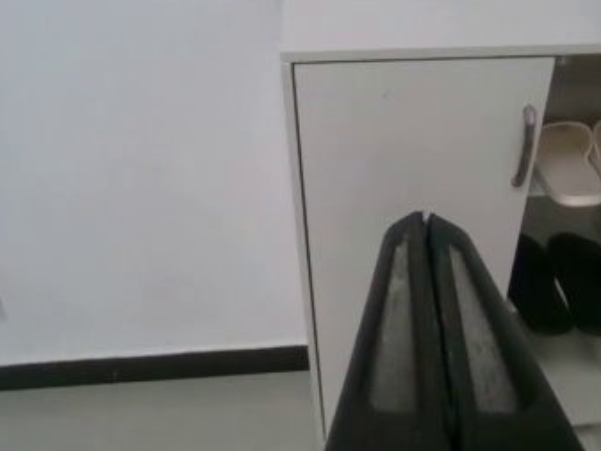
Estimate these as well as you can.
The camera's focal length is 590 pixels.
real distance the spot at pixel [261, 350] to the spot at pixel [295, 348] - 7 cm.
the spot at pixel [282, 330]-the spot at pixel [139, 209] closer to camera - The spot at pixel [139, 209].
the spot at pixel [211, 143]-to-spot at pixel [264, 346] depth gap - 26 cm.
estimated 3D distance, the spot at pixel [138, 275] to the spot at pixel [139, 209] - 14 cm.
the spot at pixel [211, 143] → the spot at pixel [282, 330] length - 41 cm.
estimated depth of the spot at pixel [138, 275] - 104 cm.
